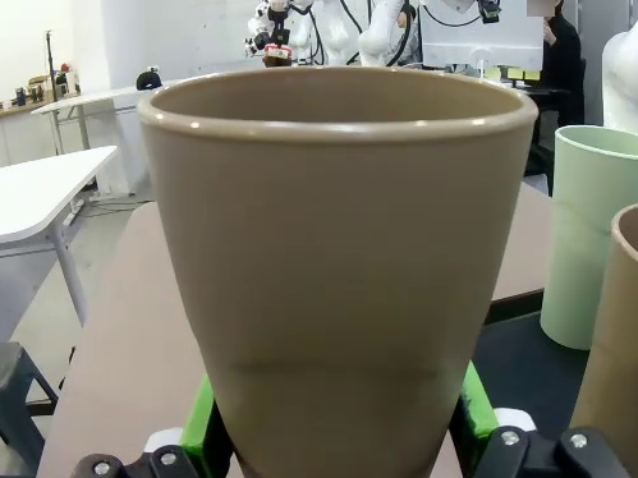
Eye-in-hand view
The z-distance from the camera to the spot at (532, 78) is 1.992 m.
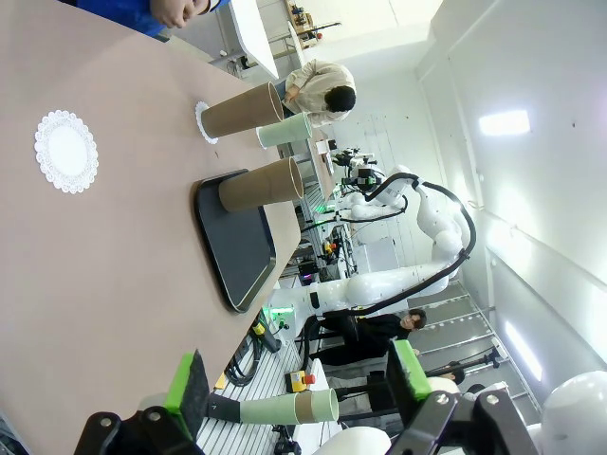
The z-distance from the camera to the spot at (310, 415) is 0.751 m.
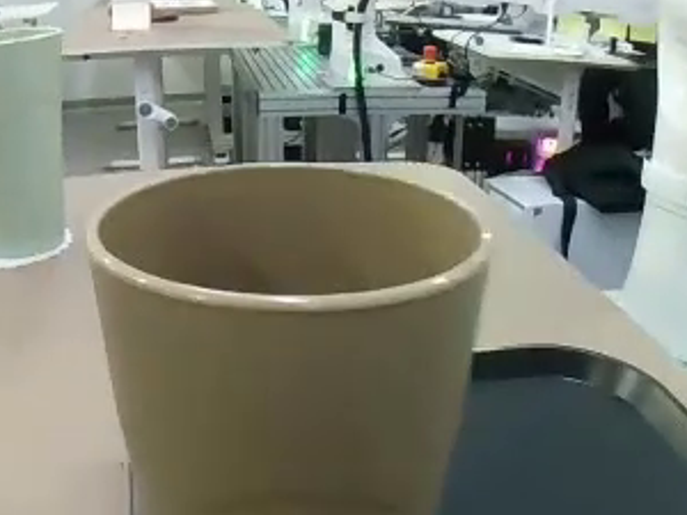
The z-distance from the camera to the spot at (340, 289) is 0.219 m.
